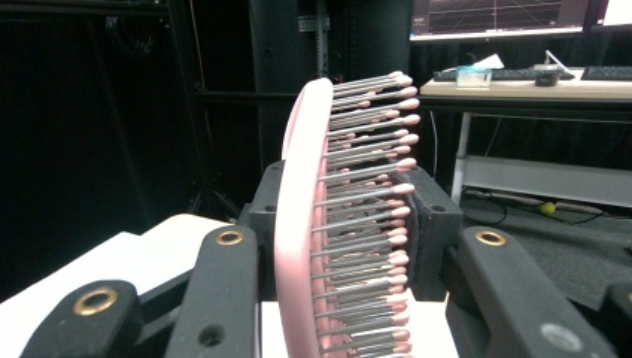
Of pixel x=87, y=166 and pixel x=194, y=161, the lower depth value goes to pixel x=87, y=166.
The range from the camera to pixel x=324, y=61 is 189 cm.
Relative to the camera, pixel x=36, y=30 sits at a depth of 90 cm.
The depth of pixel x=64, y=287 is 36 cm.
